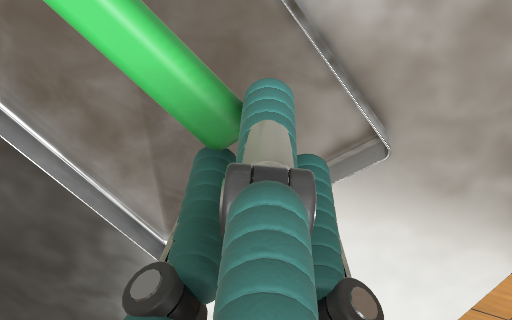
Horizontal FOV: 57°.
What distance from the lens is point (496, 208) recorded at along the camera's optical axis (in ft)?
1.780

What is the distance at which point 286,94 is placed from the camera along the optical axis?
121mm

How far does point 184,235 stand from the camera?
0.113 meters

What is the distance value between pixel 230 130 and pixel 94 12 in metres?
0.044

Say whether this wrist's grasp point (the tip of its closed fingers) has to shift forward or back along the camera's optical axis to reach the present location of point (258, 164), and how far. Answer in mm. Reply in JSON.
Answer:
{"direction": "back", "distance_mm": 41}

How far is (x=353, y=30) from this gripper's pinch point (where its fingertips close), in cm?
33.0

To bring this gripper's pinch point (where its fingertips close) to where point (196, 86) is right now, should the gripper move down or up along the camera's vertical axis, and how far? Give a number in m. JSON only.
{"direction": "up", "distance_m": 0.021}

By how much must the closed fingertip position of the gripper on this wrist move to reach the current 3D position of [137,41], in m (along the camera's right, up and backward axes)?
(-0.030, 0.031, 0.018)

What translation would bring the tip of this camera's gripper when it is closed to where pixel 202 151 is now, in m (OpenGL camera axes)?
(-0.018, 0.005, -0.008)

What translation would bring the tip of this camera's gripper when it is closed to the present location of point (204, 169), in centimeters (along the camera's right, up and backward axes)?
(-1.6, 0.0, -0.1)

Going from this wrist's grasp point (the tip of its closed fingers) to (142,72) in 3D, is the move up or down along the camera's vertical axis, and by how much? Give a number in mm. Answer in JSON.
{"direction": "up", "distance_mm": 24}

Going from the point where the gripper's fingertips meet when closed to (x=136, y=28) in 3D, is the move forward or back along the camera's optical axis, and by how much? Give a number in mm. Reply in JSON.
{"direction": "back", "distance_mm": 20}

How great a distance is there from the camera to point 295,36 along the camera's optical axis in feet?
1.419

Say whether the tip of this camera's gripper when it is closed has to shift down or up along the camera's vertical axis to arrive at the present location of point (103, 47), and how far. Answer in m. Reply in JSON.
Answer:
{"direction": "up", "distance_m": 0.030}

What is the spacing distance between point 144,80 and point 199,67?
0.014 metres

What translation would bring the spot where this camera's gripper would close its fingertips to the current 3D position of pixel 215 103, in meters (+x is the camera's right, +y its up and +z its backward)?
(-0.012, 0.017, 0.008)

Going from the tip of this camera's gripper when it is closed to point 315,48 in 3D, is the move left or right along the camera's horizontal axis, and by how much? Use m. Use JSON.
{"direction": "right", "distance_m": 0.049}

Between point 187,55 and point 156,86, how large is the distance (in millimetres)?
11

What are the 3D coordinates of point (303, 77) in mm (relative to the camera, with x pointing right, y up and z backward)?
(46, 80, -458)

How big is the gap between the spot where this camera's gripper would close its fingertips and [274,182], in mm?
52
